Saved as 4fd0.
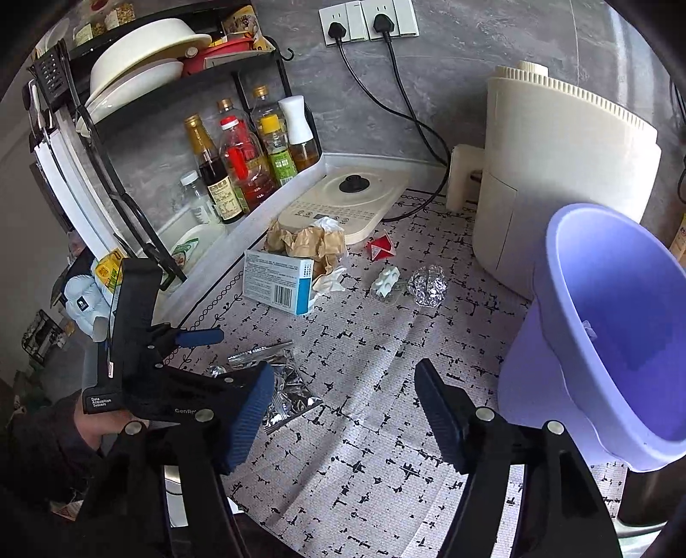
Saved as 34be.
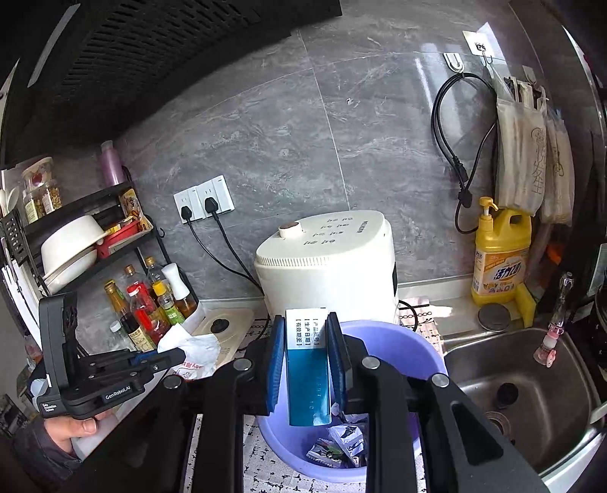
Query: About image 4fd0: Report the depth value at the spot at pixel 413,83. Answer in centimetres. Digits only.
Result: 32.9
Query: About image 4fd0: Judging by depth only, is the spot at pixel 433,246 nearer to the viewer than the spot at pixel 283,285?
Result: no
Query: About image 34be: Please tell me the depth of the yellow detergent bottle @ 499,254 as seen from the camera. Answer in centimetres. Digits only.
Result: 34.2
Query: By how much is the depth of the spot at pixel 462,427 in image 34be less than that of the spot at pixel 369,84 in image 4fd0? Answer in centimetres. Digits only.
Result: 32.4
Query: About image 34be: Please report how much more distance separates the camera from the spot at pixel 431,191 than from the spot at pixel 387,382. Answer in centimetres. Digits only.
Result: 34.5
